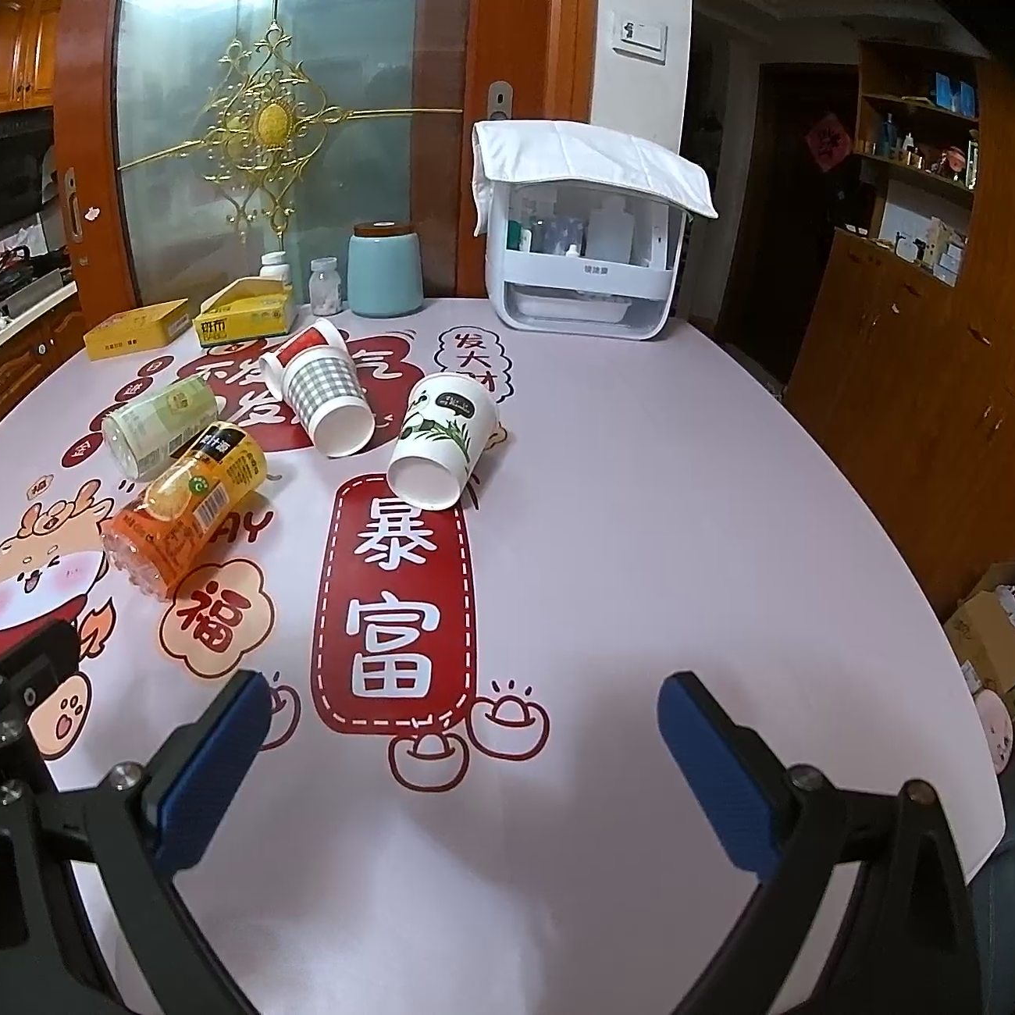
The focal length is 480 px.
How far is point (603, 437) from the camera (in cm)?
42.7
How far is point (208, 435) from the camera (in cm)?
30.3
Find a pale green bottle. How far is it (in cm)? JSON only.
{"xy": [158, 422], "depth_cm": 34.5}
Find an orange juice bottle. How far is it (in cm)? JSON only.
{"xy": [190, 500], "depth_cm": 27.0}
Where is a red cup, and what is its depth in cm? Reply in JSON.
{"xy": [306, 351], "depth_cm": 38.0}
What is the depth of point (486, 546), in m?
0.324
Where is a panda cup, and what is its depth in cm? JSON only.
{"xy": [437, 445], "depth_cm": 31.1}
